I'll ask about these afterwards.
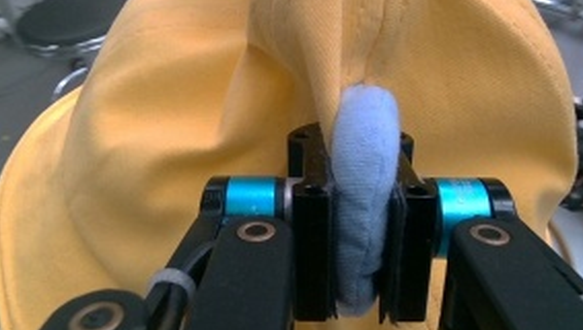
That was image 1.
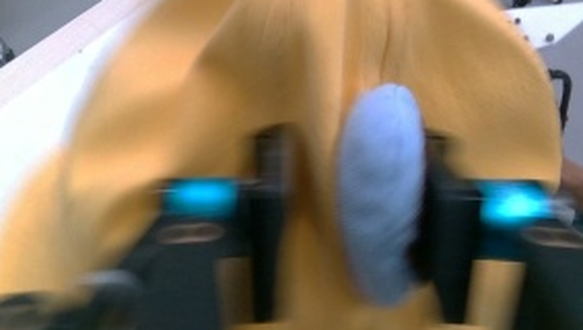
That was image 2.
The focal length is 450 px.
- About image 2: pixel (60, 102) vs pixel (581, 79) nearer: pixel (60, 102)
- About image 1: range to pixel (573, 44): 194.3 centimetres
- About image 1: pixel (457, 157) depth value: 14.9 centimetres
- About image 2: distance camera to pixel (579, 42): 187.3 centimetres
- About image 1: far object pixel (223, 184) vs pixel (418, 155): pixel (418, 155)
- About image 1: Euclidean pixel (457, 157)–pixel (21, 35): 132.9 centimetres
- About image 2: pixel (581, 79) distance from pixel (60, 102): 187.8 centimetres
